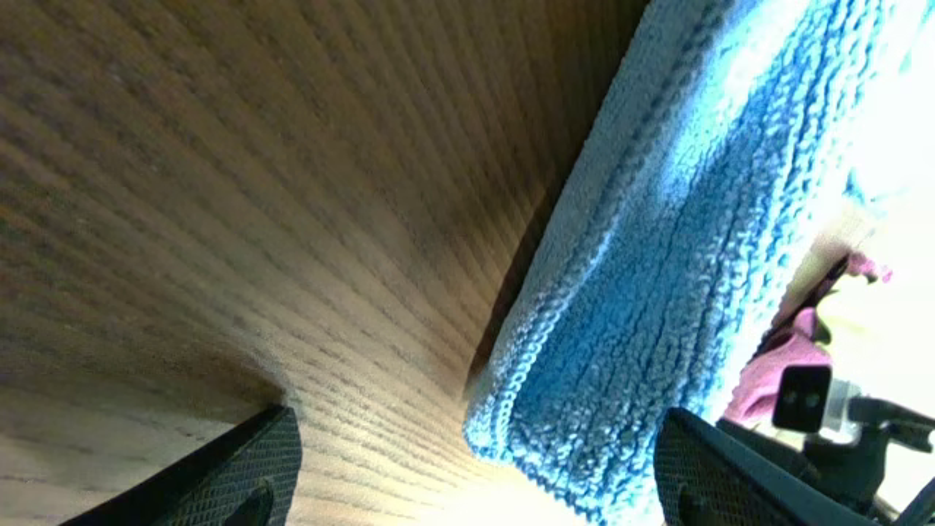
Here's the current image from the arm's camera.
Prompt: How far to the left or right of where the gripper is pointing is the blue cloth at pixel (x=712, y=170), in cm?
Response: right 5.6

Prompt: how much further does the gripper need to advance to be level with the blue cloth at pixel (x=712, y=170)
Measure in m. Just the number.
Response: 0.036

